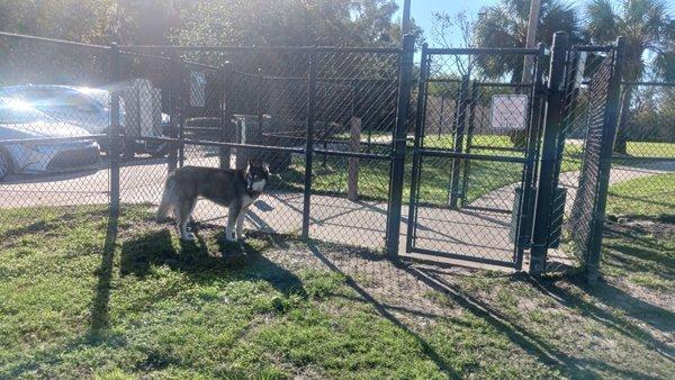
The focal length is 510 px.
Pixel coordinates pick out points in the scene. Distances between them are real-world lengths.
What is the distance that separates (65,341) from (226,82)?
19.4 feet

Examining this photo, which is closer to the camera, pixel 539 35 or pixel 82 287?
pixel 82 287

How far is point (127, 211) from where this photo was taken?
22.9ft

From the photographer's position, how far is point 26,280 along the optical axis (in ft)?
14.6

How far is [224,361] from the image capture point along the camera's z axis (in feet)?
10.9

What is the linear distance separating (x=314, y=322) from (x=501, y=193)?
296 inches

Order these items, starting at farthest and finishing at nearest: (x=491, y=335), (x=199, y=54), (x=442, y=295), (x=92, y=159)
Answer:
(x=199, y=54), (x=92, y=159), (x=442, y=295), (x=491, y=335)

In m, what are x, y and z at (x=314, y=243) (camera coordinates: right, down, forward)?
(-0.27, 0.63, 6.02)

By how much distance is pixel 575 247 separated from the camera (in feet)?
19.6

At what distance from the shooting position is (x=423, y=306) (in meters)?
4.36

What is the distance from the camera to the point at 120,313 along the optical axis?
3.92m

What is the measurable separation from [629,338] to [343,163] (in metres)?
9.48

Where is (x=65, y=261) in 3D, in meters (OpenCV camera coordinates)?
(-2.65, 0.70, 4.99)

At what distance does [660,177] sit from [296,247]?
1292 centimetres

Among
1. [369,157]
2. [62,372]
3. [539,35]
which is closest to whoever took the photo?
[62,372]

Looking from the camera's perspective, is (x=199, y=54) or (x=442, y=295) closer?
(x=442, y=295)

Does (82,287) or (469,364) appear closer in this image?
(469,364)

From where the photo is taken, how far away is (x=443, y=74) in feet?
31.7

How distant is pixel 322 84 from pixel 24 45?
8500mm

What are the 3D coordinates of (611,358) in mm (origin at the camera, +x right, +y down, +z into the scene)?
(1922, 1180, 3586)

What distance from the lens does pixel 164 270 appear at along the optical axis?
4891 mm

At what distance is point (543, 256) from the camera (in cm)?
514

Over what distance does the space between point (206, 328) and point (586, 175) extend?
4.79m
